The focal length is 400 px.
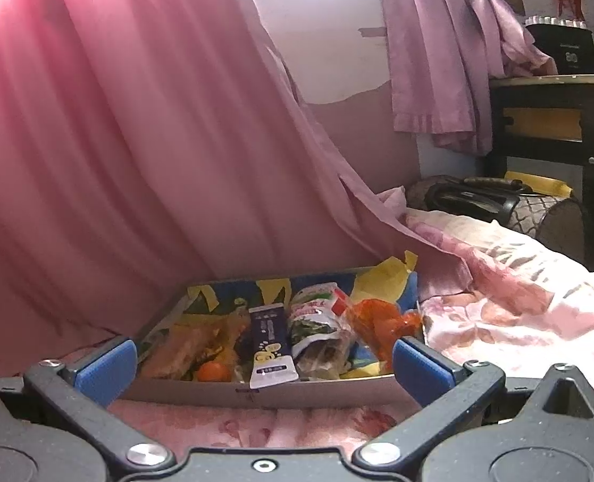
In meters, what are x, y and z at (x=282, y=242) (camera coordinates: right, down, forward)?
(-0.022, 0.002, 0.625)

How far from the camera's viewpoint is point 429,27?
28.30 inches

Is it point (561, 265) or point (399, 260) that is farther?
point (399, 260)

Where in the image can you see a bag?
(473, 196)

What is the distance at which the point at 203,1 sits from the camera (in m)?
0.508

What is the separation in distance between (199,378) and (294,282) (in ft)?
0.776

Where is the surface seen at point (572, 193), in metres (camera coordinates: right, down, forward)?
(0.507, -0.088, 0.599)

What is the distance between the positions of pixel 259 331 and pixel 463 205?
0.434 meters

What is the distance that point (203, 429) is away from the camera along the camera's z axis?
13.89 inches

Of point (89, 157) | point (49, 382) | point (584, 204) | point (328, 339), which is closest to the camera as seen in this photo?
point (49, 382)

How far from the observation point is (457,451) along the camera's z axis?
0.055 metres

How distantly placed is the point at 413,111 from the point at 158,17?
21.63 inches

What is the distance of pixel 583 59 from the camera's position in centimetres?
69.6

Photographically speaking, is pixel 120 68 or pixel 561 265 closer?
pixel 561 265

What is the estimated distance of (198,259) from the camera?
62.5 cm

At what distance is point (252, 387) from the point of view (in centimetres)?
35.1

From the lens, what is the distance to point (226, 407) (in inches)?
14.87

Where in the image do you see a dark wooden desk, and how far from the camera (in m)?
(579,111), 0.617 m

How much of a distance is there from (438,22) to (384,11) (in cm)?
12.3
